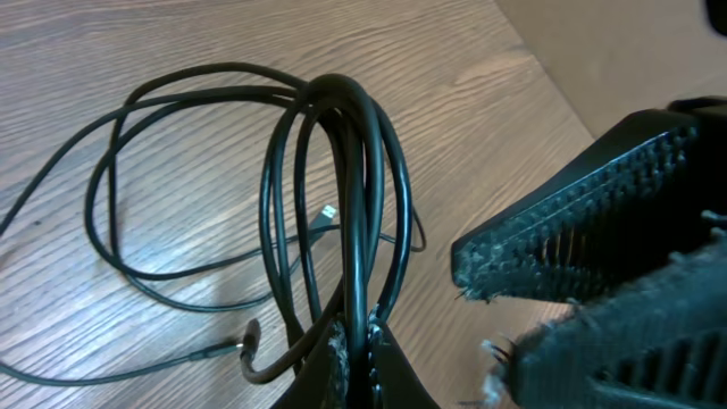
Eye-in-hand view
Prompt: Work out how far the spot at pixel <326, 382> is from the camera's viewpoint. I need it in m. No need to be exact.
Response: 0.06 m

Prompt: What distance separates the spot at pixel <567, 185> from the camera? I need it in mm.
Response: 99 mm

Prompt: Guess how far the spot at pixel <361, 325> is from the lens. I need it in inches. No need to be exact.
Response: 3 in

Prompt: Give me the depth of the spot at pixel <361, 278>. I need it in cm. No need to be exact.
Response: 9 cm

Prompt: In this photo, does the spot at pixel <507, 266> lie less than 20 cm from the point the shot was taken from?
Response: Yes

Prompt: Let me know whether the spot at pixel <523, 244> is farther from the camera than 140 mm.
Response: No

